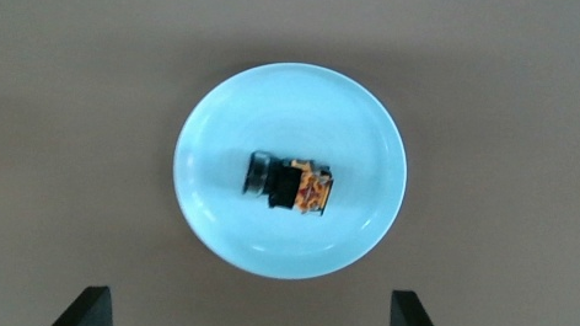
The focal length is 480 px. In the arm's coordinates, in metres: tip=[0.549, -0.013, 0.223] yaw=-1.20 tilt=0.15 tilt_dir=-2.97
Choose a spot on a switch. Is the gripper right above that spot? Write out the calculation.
Switch: pixel (290, 183)
Where the gripper would land: (279, 128)
Offset right in the picture ≈ 0.010 m
Offset up in the picture ≈ -0.036 m
Picture right, in the arm's axes = (cos(yaw), sin(yaw)) = (cos(-1.20), sin(-1.20)) = (0.362, -0.932)
Picture up, in the arm's axes = (-sin(yaw), cos(yaw)) = (0.932, 0.362)
Move = offset right · picture right + offset up · picture up = 0.010 · (0.362, -0.932) + (-0.036) · (0.932, 0.362) = (-0.030, -0.022) m
New position = tip + move = (0.549, -0.013) + (-0.030, -0.022) = (0.519, -0.035) m
Length of the move = √((-0.030)² + (-0.022)²) = 0.037 m
Lined up (within 0.02 m)? 0.037 ≥ 0.02, so no
